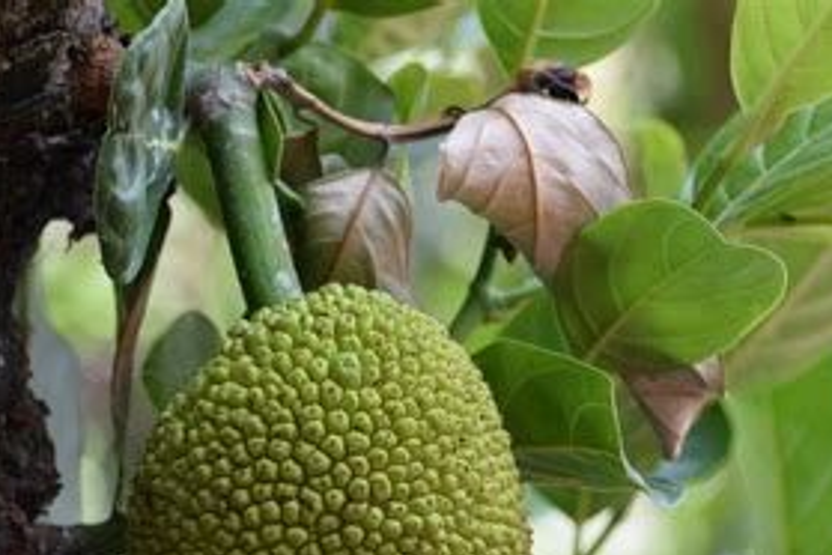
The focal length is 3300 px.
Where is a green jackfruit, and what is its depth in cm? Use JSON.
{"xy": [335, 550], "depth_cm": 134.7}
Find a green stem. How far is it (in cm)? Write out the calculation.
Pixel: (243, 186)
Endpoints: (213, 67), (275, 302)
Size in the image = √((275 - 213)² + (302 - 67)²) = 243 px
True size ≈ 10.6 cm
Distance from the camera = focal length × true size / size in the image = 3300 × 10.6 / 243 = 144.0 cm
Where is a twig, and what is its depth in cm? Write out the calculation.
Pixel: (129, 344)
Endpoints: (114, 511), (162, 204)
Size in the image = √((162 - 114)² + (511 - 204)²) = 311 px
True size ≈ 13.7 cm
Distance from the camera = focal length × true size / size in the image = 3300 × 13.7 / 311 = 145.4 cm
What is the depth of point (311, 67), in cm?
155.9
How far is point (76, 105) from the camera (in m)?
1.423
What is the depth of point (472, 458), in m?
1.375
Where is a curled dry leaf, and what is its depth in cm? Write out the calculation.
Pixel: (535, 171)
Endpoints: (442, 144), (627, 198)
Size in the image = √((627 - 442)² + (198 - 144)²) = 193 px
True size ≈ 8.3 cm
Distance from the camera = focal length × true size / size in the image = 3300 × 8.3 / 193 = 141.9 cm
